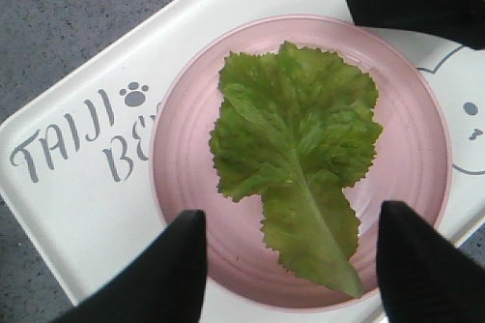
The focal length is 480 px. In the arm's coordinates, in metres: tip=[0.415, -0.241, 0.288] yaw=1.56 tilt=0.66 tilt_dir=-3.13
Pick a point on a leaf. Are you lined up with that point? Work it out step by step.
Leaf: at (295, 134)
Going straight down, the gripper lands at: (287, 246)
Error right in the image ≈ 0.005 m
Error up in the image ≈ 0.073 m
Image right, in the arm's axes = (cos(yaw), sin(yaw)) = (cos(1.56), sin(1.56)) = (0.011, 1.000)
Image up, in the arm's axes = (-sin(yaw), cos(yaw)) = (-1.000, 0.011)
Move = error right × image right + error up × image up = 0.005 × (0.011, 1.000) + 0.073 × (-1.000, 0.011) = (-0.073, 0.006) m
Goal = tip + move = (0.415, -0.241) + (-0.073, 0.006) = (0.342, -0.235) m
Length of the move = √((-0.073)² + 0.006²) = 0.073 m
Lined up (within 0.02 m)? 0.073 ≥ 0.02, so no
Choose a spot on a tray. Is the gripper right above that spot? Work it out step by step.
Tray: at (70, 156)
Going straight down, the gripper lands at: (287, 246)
Error right in the image ≈ -0.154 m
Error up in the image ≈ 0.061 m
Image right, in the arm's axes = (cos(yaw), sin(yaw)) = (cos(1.56), sin(1.56)) = (0.011, 1.000)
Image up, in the arm's axes = (-sin(yaw), cos(yaw)) = (-1.000, 0.011)
Move = error right × image right + error up × image up = -0.154 × (0.011, 1.000) + 0.061 × (-1.000, 0.011) = (-0.063, -0.153) m
Goal = tip + move = (0.415, -0.241) + (-0.063, -0.153) = (0.352, -0.394) m
Length of the move = √((-0.063)² + (-0.153)²) = 0.165 m
Lined up (within 0.02 m)? 0.165 ≥ 0.02, so no
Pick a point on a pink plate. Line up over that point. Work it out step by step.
Pink plate: at (411, 170)
Going straight down, the gripper lands at: (287, 246)
Error right in the image ≈ 0.086 m
Error up in the image ≈ 0.052 m
Image right, in the arm's axes = (cos(yaw), sin(yaw)) = (cos(1.56), sin(1.56)) = (0.011, 1.000)
Image up, in the arm's axes = (-sin(yaw), cos(yaw)) = (-1.000, 0.011)
Move = error right × image right + error up × image up = 0.086 × (0.011, 1.000) + 0.052 × (-1.000, 0.011) = (-0.051, 0.087) m
Goal = tip + move = (0.415, -0.241) + (-0.051, 0.087) = (0.364, -0.154) m
Length of the move = √((-0.051)² + 0.087²) = 0.101 m
Lined up to begin with (within 0.02 m)? 0.101 ≥ 0.02, so no
